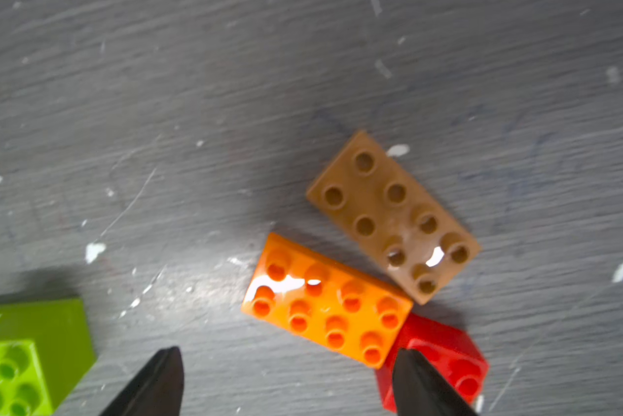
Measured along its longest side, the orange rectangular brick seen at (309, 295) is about 5.9 centimetres.
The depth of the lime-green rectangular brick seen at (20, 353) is 12.5 centimetres.
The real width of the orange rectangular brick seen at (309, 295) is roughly 3.2 centimetres.
